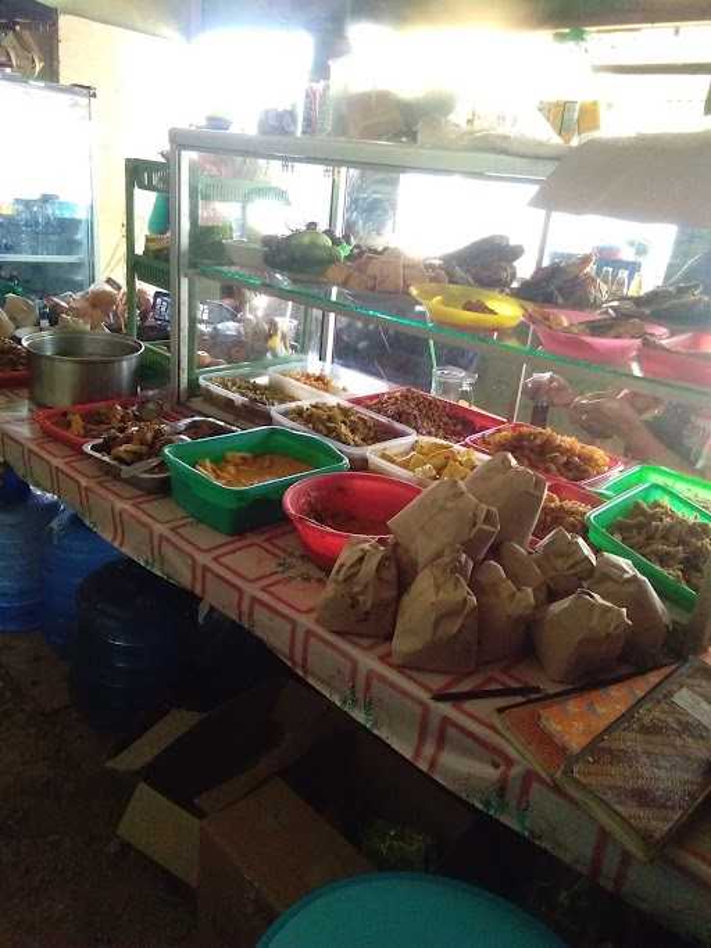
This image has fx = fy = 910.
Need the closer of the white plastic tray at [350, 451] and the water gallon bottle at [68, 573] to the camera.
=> the white plastic tray
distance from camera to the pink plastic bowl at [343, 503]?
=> roughly 1.72 m
